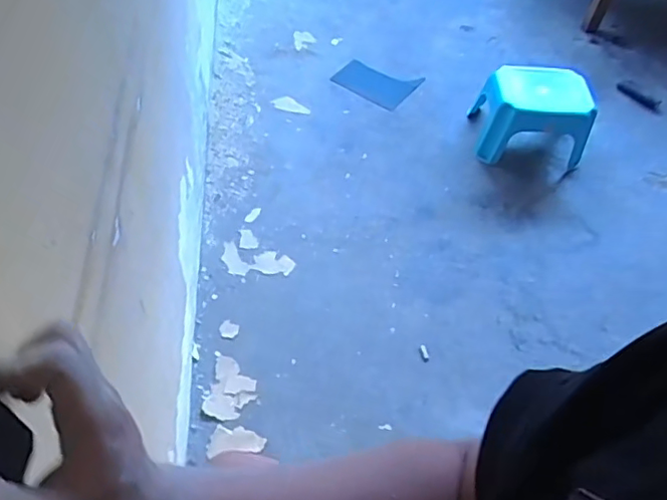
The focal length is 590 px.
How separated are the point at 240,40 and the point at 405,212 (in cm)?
85.5

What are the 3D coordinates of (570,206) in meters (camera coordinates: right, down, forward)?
(0.621, -0.116, 1.585)

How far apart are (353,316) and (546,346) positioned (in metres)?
0.434

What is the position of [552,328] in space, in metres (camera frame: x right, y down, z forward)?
(0.494, 0.178, 1.364)

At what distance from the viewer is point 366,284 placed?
54.79 inches

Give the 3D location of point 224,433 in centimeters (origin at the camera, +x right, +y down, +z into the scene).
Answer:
(-21.6, 36.2, 115.6)

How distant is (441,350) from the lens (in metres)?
1.307

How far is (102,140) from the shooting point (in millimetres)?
534

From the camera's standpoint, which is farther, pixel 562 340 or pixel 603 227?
pixel 603 227

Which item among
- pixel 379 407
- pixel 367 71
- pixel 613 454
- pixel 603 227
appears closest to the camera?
pixel 613 454

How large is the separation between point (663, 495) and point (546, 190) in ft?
4.809

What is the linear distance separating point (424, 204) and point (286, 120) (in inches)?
19.17

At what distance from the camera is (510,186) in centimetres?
159.9

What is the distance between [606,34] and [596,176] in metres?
0.599

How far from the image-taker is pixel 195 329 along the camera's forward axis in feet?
4.200

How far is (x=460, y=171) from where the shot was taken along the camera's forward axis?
1.622 meters

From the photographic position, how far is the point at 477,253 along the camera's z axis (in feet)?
4.807

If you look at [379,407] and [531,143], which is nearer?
[379,407]

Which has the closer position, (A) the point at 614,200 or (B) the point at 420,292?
(B) the point at 420,292

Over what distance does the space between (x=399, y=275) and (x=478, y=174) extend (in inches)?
16.27

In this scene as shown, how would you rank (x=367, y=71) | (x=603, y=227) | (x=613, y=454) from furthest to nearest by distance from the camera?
(x=367, y=71) > (x=603, y=227) > (x=613, y=454)

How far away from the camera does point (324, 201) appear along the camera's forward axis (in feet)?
5.048

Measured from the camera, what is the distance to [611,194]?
63.42 inches
